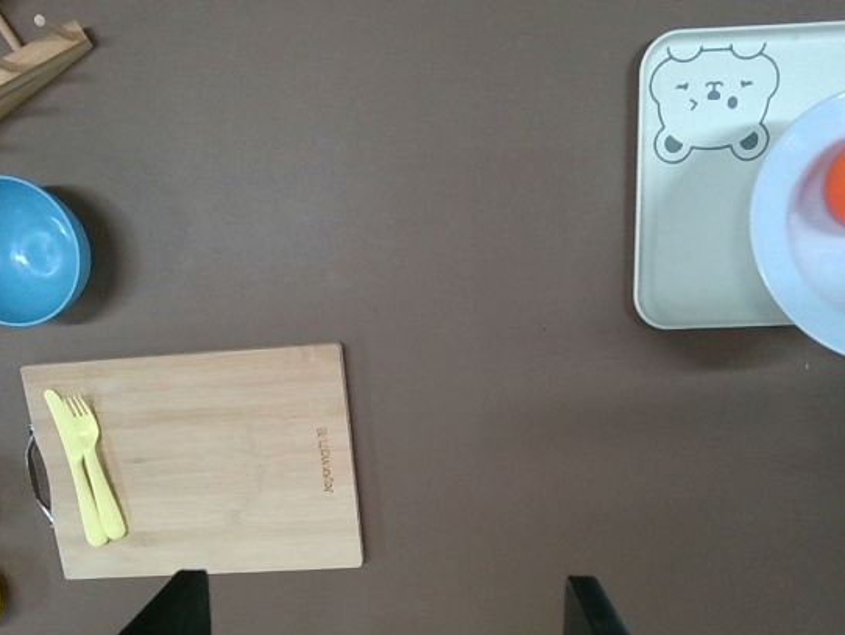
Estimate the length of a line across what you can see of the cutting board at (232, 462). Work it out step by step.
Actual size ≈ 32.6 cm
Endpoints: (46, 476), (351, 454)
Apparent size = √((351 - 46)² + (476 - 454)²) = 306 px
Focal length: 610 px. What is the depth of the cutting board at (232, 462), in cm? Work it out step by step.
Depth = focal length · actual size / apparent size = 610 · 32.6 / 306 = 65.0 cm
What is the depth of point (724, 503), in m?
0.624
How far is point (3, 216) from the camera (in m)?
0.569
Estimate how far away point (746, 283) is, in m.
0.576
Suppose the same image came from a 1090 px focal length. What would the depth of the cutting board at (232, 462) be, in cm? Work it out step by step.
Depth = focal length · actual size / apparent size = 1090 · 32.6 / 306 = 116.1 cm
